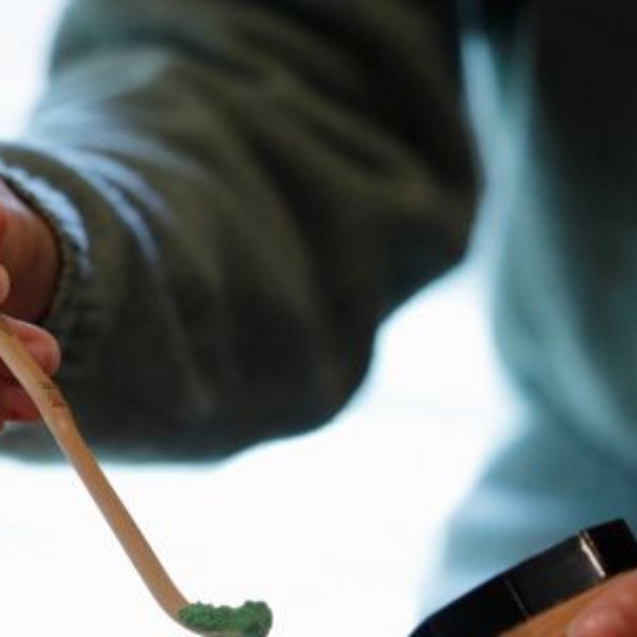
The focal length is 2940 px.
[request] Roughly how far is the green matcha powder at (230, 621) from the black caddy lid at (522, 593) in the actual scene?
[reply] Approximately 9.9 cm
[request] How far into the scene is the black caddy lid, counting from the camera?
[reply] Approximately 70.0 cm
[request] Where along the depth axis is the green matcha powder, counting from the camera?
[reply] Approximately 77.2 cm
